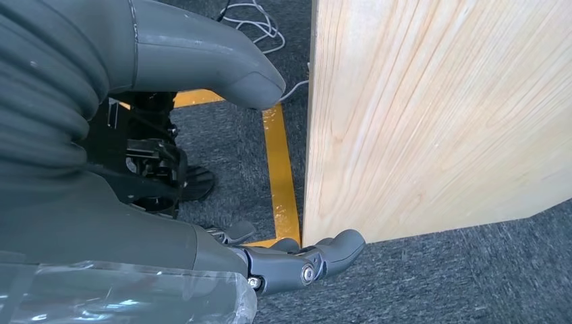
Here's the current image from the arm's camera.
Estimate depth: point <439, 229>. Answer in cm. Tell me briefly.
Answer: From the lens, point <439, 229> is about 68.4 cm away.
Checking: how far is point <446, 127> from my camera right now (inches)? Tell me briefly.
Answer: From where the picture was taken, point <446, 127> is about 11.4 in away.
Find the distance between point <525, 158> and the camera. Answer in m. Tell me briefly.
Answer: The camera sees point <525, 158> at a depth of 0.390 m.
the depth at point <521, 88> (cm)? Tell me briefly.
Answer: The camera is separated from point <521, 88> by 25.2 cm.
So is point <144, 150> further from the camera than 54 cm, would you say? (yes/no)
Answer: No.
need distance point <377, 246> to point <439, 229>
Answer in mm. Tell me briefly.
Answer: The segment joining point <377, 246> and point <439, 229> has a length of 152 mm.
